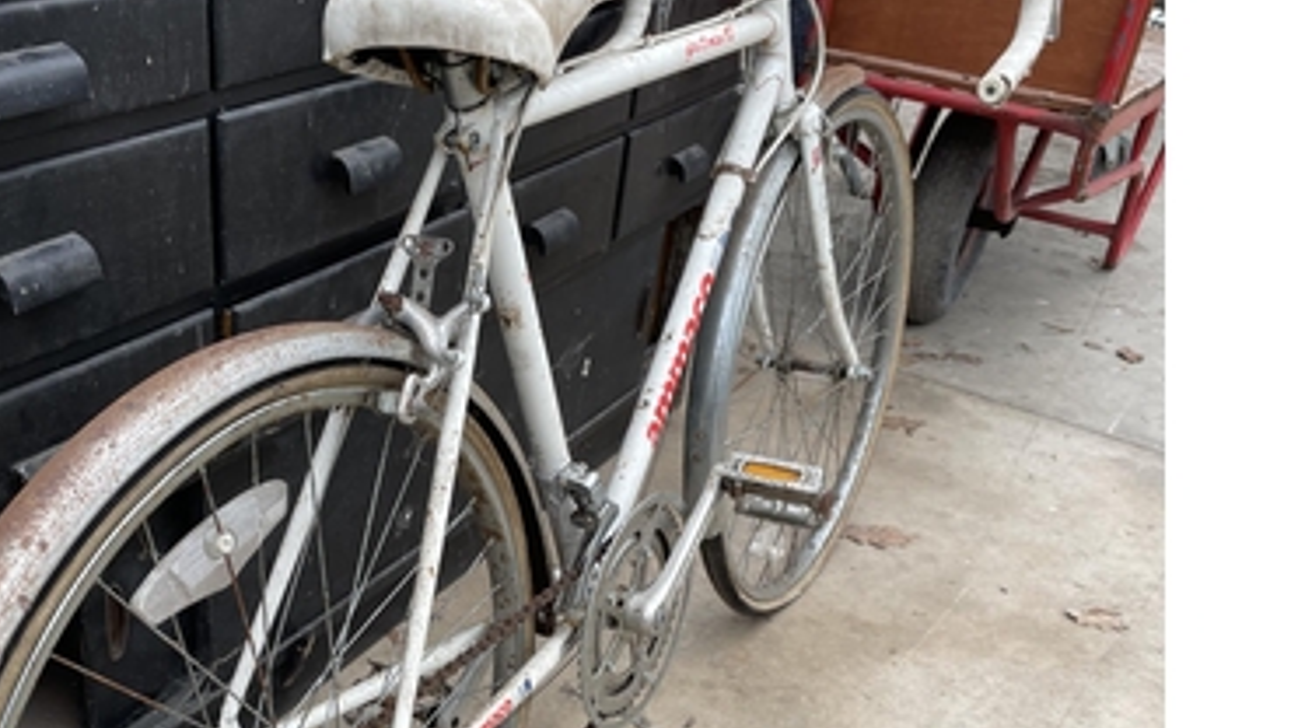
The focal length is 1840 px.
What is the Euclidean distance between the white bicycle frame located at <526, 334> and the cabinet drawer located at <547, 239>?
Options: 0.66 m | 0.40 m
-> 0.40 m
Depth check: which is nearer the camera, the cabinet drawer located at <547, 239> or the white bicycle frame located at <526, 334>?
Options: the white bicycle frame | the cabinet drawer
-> the white bicycle frame
